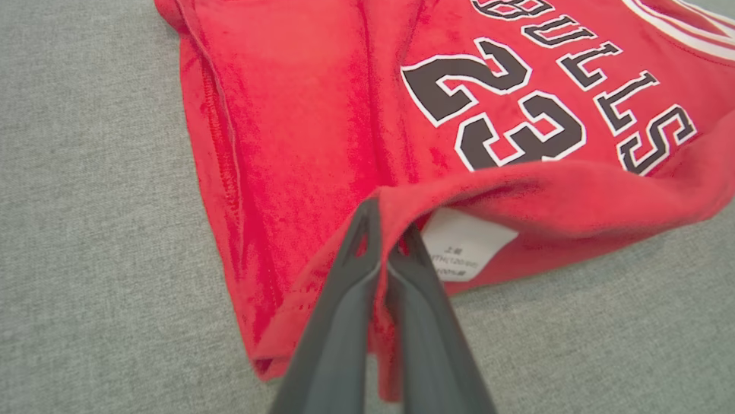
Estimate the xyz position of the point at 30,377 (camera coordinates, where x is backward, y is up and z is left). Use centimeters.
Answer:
(-13.1, -6.2, 12.1)

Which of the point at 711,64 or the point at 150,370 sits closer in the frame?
the point at 150,370

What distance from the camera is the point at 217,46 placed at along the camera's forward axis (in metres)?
0.205

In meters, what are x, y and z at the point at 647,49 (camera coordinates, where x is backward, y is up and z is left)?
(-0.243, 0.108, -0.192)

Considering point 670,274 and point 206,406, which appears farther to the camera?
point 670,274

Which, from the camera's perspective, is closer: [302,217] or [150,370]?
[150,370]

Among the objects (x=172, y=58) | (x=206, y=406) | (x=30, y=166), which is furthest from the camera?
(x=172, y=58)

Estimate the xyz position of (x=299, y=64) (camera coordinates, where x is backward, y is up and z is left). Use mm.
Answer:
(-207, 81, 38)

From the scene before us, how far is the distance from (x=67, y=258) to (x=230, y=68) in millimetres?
118

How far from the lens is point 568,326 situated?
6.49 inches

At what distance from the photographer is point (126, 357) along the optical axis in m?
0.138

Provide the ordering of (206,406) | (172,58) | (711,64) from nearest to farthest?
(206,406), (172,58), (711,64)

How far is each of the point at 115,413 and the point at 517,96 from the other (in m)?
0.232

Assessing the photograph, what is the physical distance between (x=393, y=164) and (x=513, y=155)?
0.065 metres

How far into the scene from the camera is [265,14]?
0.730 feet

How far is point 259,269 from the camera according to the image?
0.154m

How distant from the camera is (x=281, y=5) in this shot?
22.8 centimetres

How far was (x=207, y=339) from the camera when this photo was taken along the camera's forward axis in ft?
0.473

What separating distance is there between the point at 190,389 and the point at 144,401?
0.052 ft

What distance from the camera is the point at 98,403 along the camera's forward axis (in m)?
0.132

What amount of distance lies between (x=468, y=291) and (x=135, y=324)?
13.5 cm

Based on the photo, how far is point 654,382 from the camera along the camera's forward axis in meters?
0.163

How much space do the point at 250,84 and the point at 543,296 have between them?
0.588 feet
